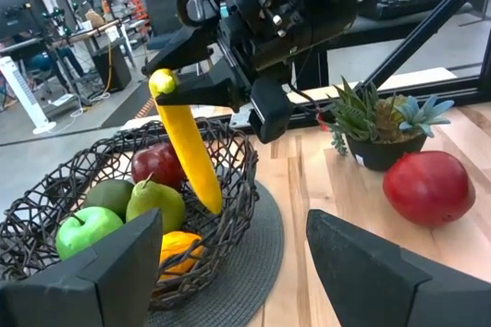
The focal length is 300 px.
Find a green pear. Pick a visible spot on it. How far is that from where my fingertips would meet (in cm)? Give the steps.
Where the fingertips would meet: at (236, 221), depth ~ 11.0 cm
Green pear: at (153, 195), depth ~ 35.6 cm
Ahead = object depth - fingertip depth = 35.6 - 11.0 = 24.6 cm
Right of the fingertips ~ -7.6 cm
Down from the fingertips ~ 1.2 cm
Straight-line distance = sqrt(ahead**2 + right**2 + down**2) = sqrt(24.6**2 + (-7.6)**2 + 1.2**2) = 25.8 cm
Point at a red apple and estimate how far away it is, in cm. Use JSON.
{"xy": [429, 190], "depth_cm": 29.2}
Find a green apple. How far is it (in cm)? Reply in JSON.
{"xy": [79, 235], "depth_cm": 33.8}
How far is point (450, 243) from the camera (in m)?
0.298
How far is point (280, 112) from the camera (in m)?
0.237
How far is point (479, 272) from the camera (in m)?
0.268
